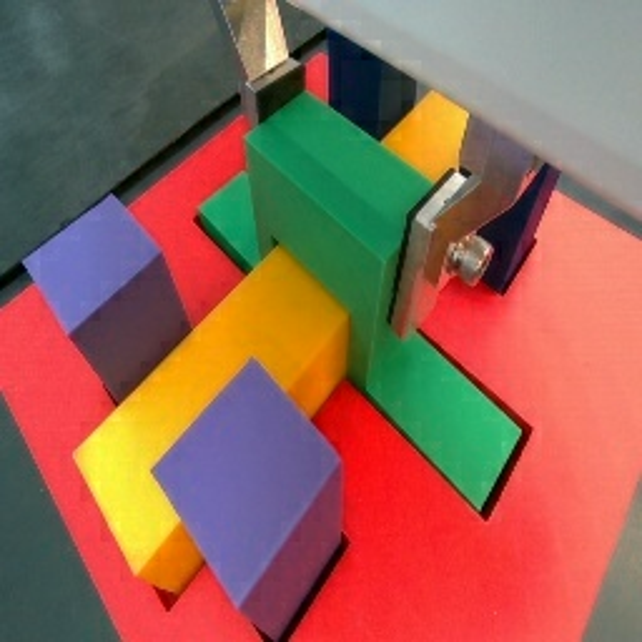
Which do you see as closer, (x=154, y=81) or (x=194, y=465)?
(x=194, y=465)

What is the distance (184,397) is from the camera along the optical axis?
124 millimetres

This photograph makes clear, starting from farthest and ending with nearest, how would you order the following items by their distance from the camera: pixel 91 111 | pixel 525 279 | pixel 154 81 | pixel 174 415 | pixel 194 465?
pixel 154 81 > pixel 91 111 > pixel 525 279 > pixel 174 415 > pixel 194 465

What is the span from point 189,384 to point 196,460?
0.044 m

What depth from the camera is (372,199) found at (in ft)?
0.393

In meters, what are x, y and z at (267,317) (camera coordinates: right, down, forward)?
(-0.016, -0.002, 0.136)

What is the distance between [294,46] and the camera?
0.359m

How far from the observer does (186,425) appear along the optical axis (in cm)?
11.9

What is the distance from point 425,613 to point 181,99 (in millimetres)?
310

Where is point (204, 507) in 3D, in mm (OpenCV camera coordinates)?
(-23, 29, 81)

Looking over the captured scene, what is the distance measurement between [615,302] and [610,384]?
3.3 cm

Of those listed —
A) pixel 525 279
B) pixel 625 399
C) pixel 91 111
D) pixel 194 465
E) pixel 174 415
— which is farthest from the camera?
pixel 91 111

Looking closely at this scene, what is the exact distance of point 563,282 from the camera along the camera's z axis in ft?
0.560

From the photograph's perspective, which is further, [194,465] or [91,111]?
[91,111]

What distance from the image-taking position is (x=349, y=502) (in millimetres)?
135

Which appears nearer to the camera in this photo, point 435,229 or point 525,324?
point 435,229

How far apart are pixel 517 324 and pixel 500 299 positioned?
0.43 inches

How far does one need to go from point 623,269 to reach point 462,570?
128 mm

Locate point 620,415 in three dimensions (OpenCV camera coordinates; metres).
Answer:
(0.113, 0.025, 0.143)

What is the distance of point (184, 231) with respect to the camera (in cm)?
19.5

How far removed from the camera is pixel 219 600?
12.2cm

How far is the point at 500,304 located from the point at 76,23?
0.307 m

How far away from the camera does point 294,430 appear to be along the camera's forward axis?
87 mm
